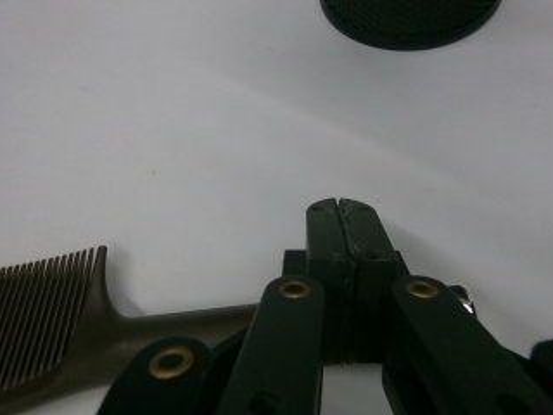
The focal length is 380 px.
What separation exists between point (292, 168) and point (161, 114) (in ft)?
0.217

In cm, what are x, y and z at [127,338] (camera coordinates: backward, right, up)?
(-9.9, -3.8, -3.3)

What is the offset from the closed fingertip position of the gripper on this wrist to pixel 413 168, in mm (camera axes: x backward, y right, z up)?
(-20, 32, 20)

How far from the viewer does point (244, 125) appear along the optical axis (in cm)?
15.5

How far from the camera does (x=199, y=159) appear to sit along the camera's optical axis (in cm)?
15.2

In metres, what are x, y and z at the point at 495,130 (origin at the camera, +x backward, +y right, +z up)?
(-0.132, 0.080, 0.028)

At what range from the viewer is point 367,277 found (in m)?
0.074

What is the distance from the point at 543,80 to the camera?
0.449ft

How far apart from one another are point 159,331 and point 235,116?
9.2 cm

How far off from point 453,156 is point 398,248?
0.041 meters

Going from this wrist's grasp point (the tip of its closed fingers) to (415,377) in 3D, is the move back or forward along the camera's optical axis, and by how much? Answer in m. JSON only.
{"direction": "back", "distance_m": 0.047}

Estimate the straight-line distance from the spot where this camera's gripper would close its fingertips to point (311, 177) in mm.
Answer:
32

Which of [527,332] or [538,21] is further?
[538,21]

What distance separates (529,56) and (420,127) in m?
0.056

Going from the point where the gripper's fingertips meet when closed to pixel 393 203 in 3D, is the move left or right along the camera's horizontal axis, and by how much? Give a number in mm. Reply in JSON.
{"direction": "right", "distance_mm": 23}

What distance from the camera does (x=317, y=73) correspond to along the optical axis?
160 millimetres

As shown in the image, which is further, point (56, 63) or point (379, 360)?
point (56, 63)

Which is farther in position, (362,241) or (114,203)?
(114,203)

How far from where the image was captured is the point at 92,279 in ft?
0.406

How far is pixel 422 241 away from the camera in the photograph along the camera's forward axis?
120 mm

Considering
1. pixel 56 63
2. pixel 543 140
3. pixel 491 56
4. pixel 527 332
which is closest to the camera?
pixel 527 332

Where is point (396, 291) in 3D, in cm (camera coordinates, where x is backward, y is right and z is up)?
(-6.9, 2.3, -1.6)

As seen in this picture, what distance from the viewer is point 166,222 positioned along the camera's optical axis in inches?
5.60

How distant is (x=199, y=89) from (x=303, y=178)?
2.66 inches

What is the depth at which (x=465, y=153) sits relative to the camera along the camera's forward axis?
0.130m

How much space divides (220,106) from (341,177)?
63 mm

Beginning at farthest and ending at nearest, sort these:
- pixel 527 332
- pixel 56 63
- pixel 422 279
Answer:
pixel 56 63 > pixel 527 332 > pixel 422 279
